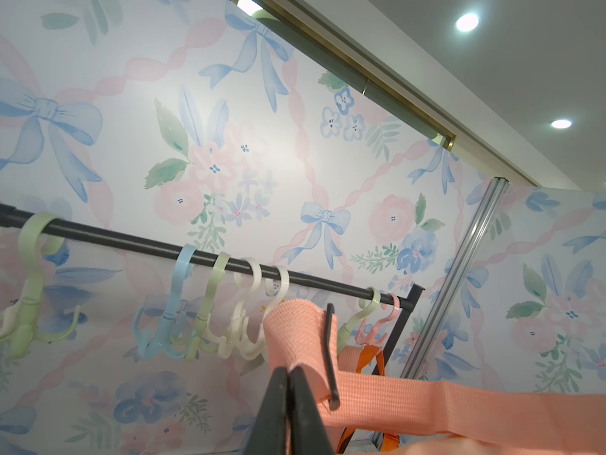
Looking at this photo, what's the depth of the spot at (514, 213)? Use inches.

31.2

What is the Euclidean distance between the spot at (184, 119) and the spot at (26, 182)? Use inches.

10.4

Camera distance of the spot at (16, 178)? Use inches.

14.9

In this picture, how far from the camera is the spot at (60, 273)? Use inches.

17.1

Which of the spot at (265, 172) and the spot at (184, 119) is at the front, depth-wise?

spot at (184, 119)

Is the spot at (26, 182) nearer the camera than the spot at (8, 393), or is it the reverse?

spot at (26, 182)

